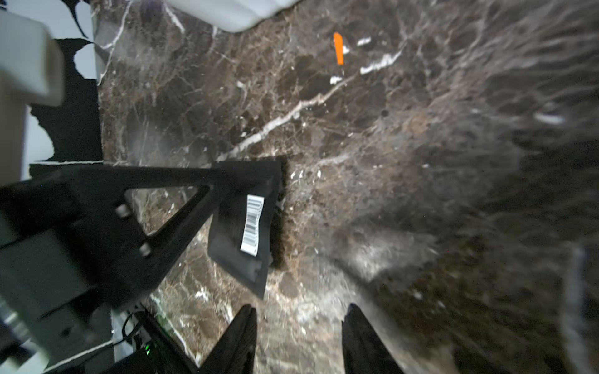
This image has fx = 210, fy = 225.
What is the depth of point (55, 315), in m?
0.074
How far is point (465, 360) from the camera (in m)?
0.083
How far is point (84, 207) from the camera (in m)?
0.087
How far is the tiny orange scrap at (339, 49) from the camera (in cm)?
10.2
